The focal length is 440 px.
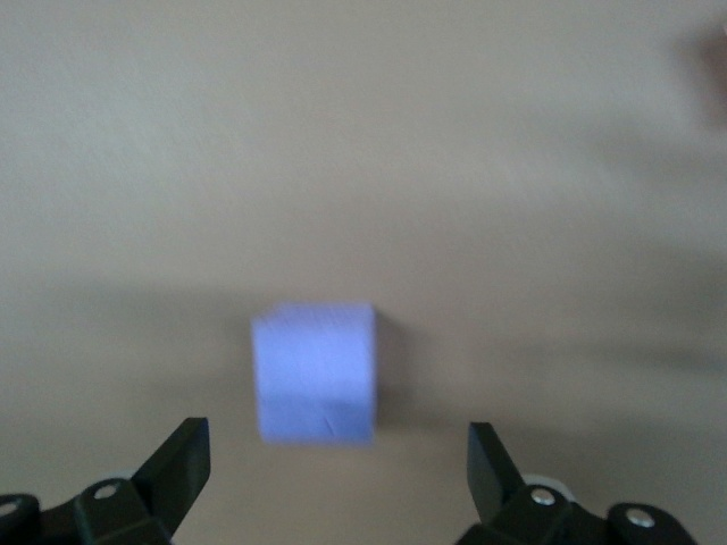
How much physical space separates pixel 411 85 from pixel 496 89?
0.166ft

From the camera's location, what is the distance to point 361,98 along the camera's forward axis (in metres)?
0.266

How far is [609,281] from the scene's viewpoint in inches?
10.42

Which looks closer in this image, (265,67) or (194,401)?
(265,67)

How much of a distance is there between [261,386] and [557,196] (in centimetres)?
20.1

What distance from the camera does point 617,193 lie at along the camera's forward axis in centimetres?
26.0

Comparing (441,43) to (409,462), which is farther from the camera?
(409,462)

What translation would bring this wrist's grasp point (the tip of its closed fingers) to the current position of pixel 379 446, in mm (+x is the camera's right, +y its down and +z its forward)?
(19, 47, 119)

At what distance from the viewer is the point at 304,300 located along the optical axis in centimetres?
27.9

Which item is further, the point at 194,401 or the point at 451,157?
the point at 194,401

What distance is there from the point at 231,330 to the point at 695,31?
1.077ft

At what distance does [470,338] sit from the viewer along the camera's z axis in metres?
0.273

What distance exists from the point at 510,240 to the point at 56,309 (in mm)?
298

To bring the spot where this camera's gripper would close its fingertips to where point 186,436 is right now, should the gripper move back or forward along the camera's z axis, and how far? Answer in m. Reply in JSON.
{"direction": "back", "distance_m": 0.028}

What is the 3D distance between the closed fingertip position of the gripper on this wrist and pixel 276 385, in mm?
69

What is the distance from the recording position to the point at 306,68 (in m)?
0.267

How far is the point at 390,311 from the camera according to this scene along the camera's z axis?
10.84 inches

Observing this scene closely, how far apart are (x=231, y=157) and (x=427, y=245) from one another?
0.440ft

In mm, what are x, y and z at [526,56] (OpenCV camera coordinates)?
(94, -131, 258)

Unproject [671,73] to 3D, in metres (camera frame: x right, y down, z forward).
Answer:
(0.177, -0.118, 0.253)

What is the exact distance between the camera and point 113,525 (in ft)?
0.312

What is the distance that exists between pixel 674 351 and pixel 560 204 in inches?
4.46

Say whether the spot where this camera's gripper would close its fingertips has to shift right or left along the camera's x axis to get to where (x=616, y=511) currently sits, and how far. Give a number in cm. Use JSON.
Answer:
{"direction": "right", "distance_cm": 6.7}

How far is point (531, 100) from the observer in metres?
0.259

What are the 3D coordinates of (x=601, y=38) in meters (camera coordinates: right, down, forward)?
(0.136, -0.139, 0.254)
